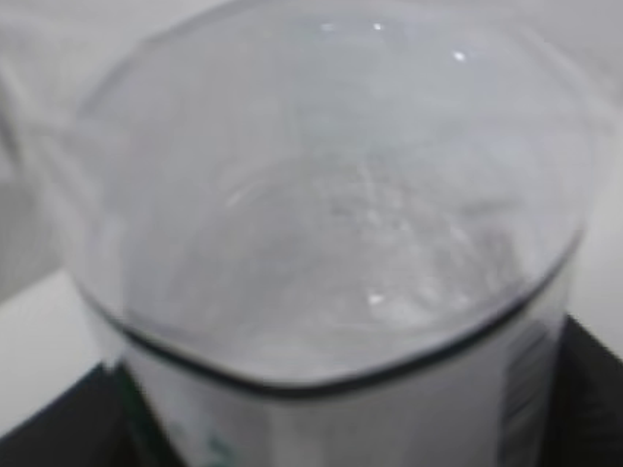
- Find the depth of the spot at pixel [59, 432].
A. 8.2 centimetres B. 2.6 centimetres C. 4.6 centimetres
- A
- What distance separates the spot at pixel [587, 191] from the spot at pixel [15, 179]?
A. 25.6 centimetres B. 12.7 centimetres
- A
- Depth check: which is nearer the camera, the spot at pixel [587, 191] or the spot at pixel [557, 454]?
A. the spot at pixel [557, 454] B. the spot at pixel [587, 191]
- A
